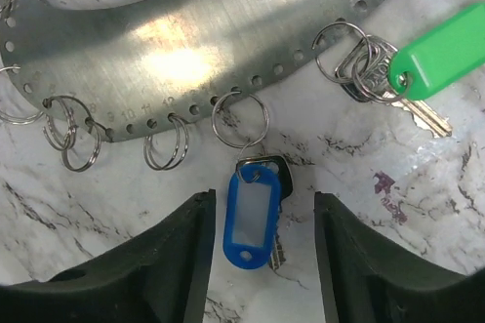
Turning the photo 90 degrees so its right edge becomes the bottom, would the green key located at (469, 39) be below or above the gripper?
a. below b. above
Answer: a. below
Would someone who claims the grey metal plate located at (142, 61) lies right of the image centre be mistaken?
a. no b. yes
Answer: b. yes
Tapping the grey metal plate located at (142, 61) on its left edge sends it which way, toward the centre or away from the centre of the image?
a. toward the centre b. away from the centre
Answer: a. toward the centre
